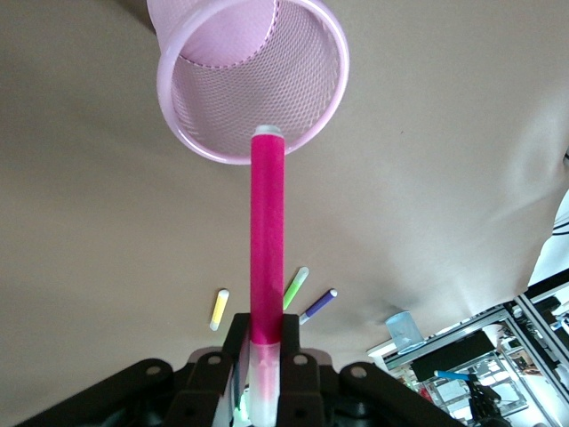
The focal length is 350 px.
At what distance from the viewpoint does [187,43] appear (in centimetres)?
21.6

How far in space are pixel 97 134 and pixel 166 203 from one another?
0.097 metres

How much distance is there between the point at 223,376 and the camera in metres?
0.109

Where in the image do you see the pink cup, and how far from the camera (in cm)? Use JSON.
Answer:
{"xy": [252, 76], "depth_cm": 22.5}

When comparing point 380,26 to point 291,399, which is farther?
point 380,26

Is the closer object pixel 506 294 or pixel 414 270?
pixel 414 270

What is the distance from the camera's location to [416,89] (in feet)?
1.065

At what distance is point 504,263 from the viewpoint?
38.28 inches

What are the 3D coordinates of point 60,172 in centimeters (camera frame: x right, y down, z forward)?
(-17.8, -3.5, 26.8)

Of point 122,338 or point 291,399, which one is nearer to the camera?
point 291,399

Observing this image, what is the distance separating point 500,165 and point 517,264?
699 millimetres

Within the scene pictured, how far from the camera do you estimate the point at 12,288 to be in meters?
0.359

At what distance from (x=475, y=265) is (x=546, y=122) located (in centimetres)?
52.1

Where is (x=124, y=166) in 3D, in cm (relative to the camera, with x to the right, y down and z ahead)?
(-13.5, -4.2, 28.5)

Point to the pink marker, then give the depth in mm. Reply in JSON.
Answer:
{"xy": [267, 250], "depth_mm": 144}

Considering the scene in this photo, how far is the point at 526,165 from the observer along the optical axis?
1.723ft

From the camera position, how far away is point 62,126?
241mm

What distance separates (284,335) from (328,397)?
0.036 m

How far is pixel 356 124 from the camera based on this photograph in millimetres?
335
